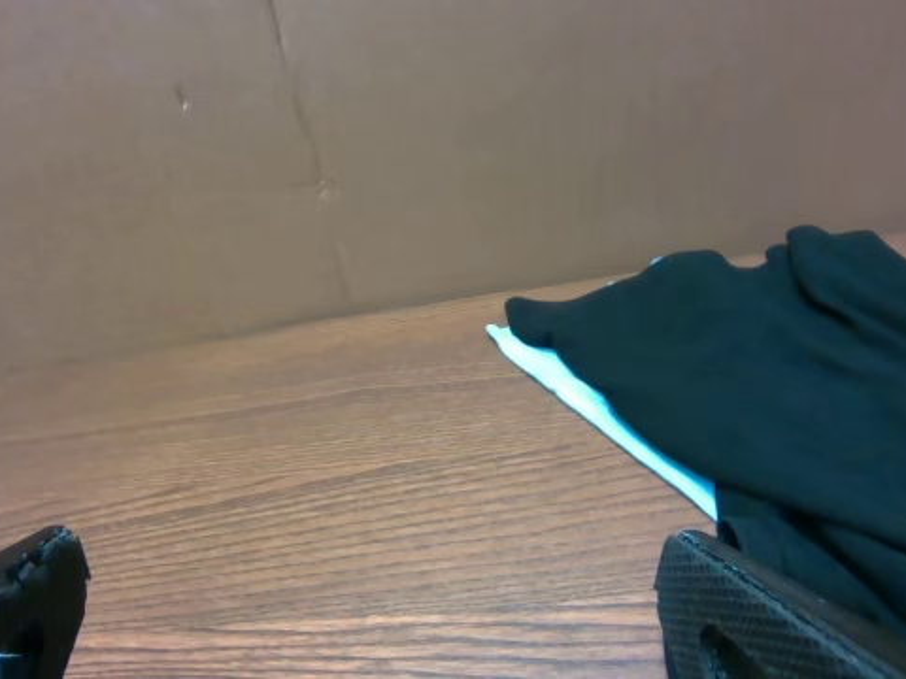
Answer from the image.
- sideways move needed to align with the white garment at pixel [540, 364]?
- I'd say 13.1 centimeters to the right.
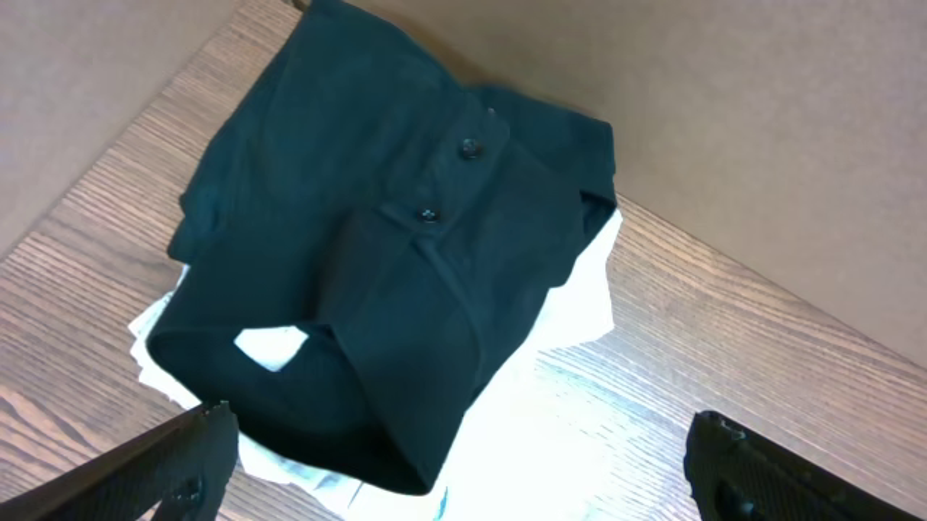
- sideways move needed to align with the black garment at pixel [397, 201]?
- I'd say 3.1 centimeters to the left.
